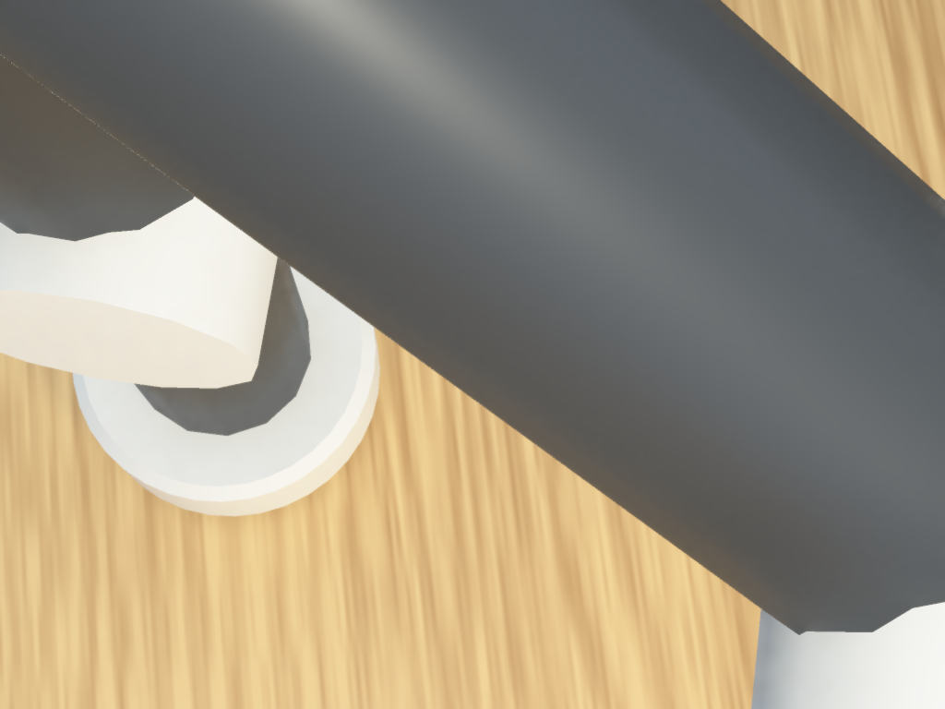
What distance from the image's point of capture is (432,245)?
0.574 ft

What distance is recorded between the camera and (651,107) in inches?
6.85

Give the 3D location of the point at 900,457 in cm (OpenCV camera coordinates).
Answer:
(4.9, 1.2, 18.9)

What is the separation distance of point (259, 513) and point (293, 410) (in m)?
0.05

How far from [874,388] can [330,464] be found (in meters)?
0.35

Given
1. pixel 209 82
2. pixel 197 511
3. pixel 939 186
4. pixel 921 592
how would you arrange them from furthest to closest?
pixel 939 186, pixel 197 511, pixel 921 592, pixel 209 82

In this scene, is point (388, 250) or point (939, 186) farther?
point (939, 186)

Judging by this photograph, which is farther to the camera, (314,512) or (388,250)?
(314,512)

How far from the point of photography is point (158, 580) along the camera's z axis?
0.54 metres

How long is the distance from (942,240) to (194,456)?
35.0 cm

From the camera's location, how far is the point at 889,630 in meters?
0.20

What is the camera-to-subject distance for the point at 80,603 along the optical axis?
53.5 cm

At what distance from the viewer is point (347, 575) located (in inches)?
21.16

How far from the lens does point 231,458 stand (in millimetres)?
512

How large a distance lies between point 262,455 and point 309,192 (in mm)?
346

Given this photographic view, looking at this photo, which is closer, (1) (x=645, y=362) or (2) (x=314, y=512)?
(1) (x=645, y=362)

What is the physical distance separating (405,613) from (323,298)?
10.4 centimetres

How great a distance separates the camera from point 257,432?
51.4 centimetres

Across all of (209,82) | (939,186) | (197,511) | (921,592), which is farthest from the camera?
(939,186)

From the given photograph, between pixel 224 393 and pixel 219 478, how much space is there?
50 mm

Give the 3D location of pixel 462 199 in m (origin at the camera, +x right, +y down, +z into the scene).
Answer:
(-0.001, -0.016, 0.171)

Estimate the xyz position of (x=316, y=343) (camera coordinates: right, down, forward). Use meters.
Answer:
(-0.049, -0.003, 0.521)

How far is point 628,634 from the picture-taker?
20.98 inches
